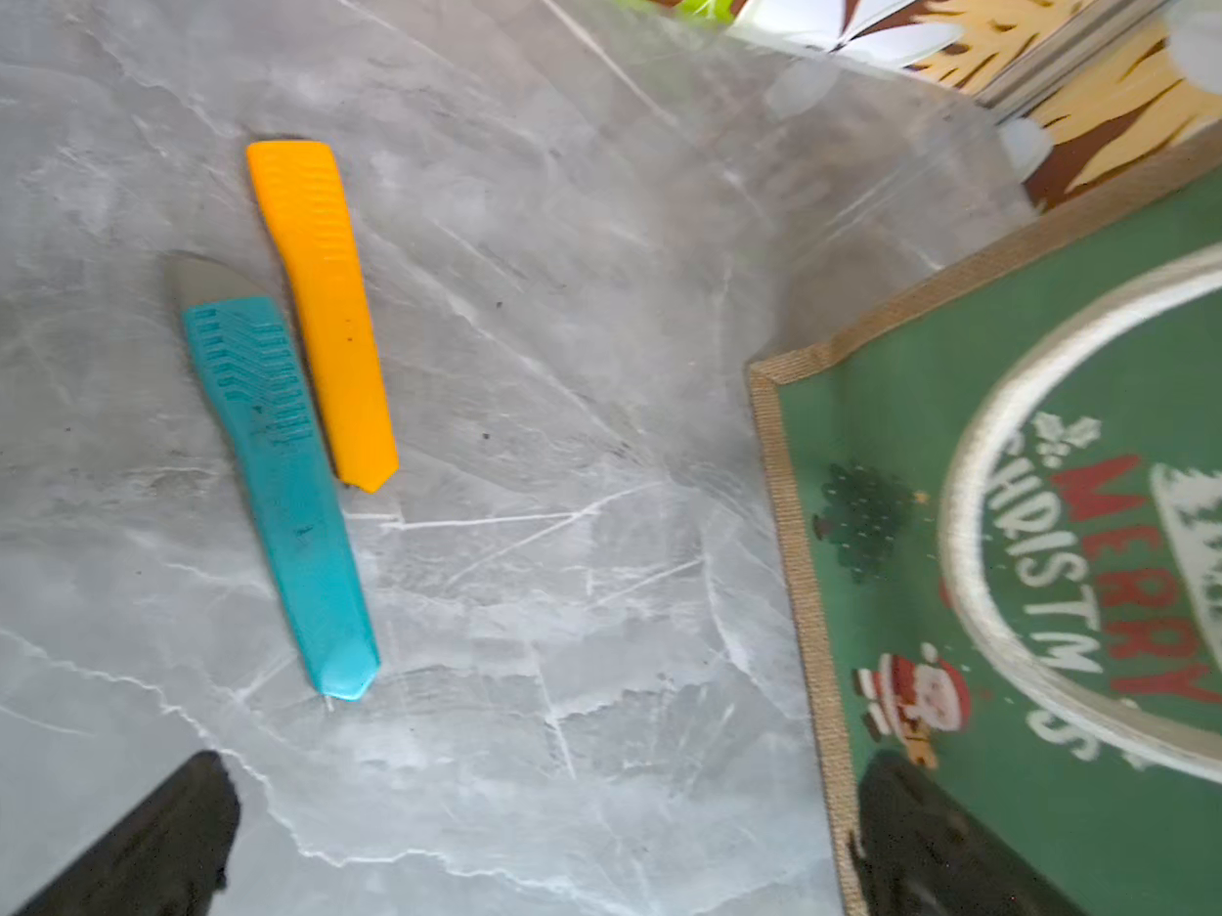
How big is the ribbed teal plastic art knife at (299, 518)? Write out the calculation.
Real span ≈ 16.2 cm
Edge pixels: (211, 261), (360, 696)
Apparent span = √((360 − 211)² + (696 − 261)²) = 460 px
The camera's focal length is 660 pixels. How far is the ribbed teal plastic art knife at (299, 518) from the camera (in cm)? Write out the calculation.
Distance from the camera = focal length × real span ÷ apparent span = 660 × 16.2 ÷ 460 = 23.2 cm
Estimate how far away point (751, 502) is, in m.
0.340
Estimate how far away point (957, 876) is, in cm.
7.4
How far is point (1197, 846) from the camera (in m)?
0.199
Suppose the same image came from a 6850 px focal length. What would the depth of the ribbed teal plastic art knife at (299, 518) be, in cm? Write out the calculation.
Distance from the camera = focal length × real span ÷ apparent span = 6850 × 16.2 ÷ 460 = 241.2 cm
